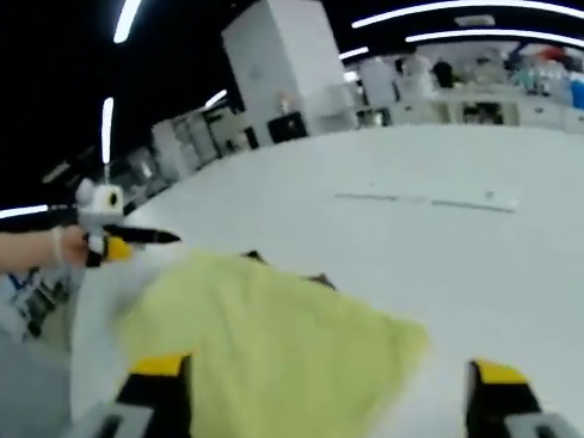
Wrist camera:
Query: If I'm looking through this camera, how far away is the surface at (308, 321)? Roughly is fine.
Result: 20 cm
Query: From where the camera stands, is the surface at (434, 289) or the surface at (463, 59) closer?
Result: the surface at (434, 289)
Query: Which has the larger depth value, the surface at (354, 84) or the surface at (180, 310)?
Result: the surface at (354, 84)
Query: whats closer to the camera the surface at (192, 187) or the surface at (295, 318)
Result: the surface at (295, 318)
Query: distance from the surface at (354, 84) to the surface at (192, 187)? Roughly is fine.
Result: 209 cm
